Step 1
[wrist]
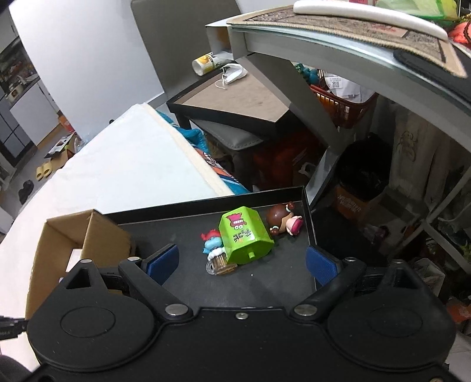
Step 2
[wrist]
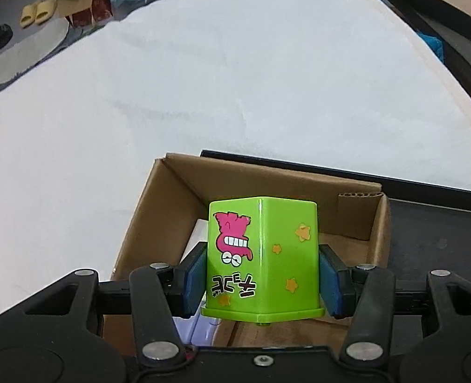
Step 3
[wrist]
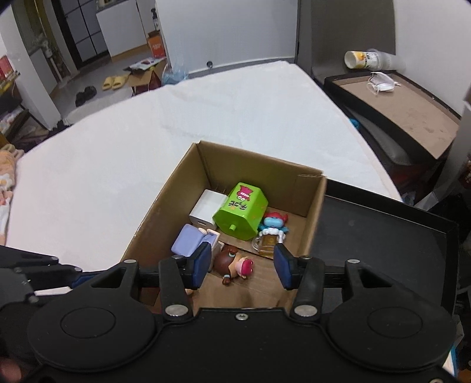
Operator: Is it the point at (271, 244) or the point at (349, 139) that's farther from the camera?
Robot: the point at (349, 139)
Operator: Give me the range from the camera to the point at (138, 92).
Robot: ~124.9 cm
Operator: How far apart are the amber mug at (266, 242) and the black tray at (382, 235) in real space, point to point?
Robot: ~16.8 cm
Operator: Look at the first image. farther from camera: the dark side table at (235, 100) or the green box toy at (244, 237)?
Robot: the dark side table
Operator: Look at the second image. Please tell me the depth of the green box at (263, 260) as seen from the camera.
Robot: ~11.3 cm
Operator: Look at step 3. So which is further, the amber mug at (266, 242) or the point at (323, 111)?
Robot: the point at (323, 111)
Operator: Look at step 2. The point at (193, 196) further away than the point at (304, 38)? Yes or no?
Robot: no
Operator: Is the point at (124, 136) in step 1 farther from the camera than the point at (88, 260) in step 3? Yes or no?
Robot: yes
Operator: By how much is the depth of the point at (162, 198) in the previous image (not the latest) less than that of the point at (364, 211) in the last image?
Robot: 4.1 cm
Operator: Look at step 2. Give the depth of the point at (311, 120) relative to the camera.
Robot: ~31.9 cm
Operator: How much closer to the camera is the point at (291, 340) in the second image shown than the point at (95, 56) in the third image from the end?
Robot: 68.8 cm
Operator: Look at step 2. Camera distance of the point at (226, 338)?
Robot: ~23.3 cm
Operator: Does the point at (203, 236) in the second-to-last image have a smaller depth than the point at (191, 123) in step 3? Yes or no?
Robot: yes
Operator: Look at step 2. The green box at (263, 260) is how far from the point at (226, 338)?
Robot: ~14.7 cm
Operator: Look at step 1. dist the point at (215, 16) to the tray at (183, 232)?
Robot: ~73.1 cm
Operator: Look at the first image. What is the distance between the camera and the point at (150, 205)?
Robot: ~33.6 cm
